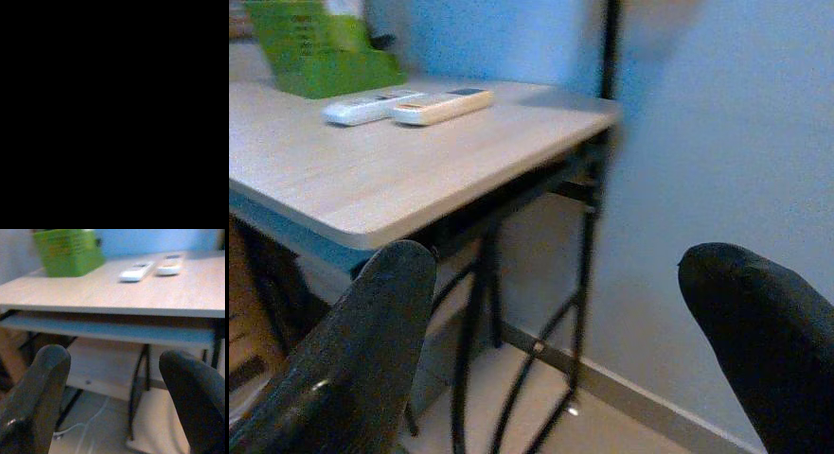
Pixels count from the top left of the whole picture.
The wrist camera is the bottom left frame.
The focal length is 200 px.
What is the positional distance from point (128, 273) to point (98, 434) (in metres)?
0.718

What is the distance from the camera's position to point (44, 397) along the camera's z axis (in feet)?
0.213

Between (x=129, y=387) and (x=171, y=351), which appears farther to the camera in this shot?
(x=129, y=387)

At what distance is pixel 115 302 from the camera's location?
38.2cm

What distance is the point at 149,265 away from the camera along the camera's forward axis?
536mm

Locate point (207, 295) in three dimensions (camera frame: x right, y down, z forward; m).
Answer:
(0.166, -0.081, 0.356)

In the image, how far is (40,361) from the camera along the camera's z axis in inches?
3.07

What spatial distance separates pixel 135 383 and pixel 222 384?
63.3 centimetres

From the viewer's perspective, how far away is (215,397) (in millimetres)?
66

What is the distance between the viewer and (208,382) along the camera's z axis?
0.232 ft

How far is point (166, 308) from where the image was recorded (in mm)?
335

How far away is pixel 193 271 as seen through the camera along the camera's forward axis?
46.9cm

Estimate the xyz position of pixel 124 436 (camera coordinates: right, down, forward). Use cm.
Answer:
(5.4, 42.0, 88.2)

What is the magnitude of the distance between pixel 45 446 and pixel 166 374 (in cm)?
6.4

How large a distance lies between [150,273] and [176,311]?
20.9cm

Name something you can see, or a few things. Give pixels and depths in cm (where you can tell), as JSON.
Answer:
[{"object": "keyboard tray", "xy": [108, 329]}, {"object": "green holder", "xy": [68, 250], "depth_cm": 56.2}]

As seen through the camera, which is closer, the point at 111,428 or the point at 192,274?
the point at 192,274

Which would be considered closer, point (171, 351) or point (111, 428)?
point (171, 351)
